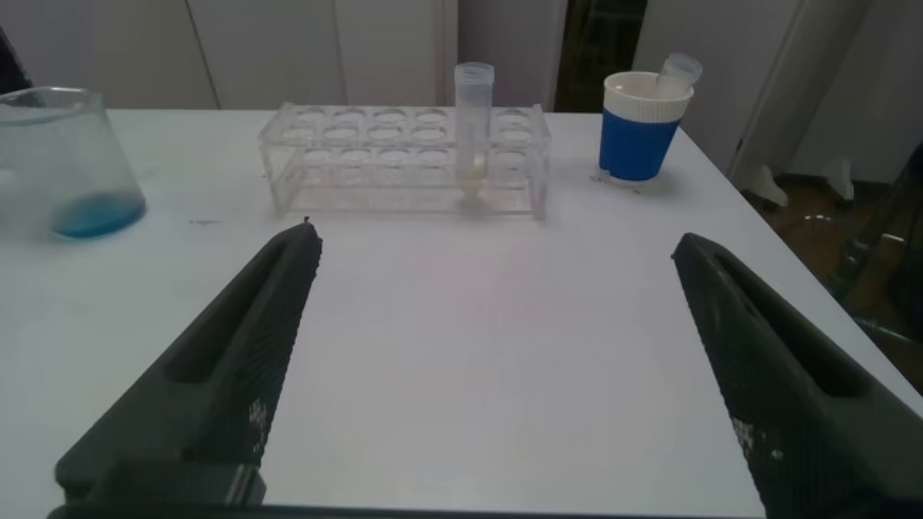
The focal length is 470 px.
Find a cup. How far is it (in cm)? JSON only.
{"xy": [642, 116], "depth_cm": 40.5}
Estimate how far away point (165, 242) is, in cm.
38.9
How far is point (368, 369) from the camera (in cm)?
29.0
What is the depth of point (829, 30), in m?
1.388
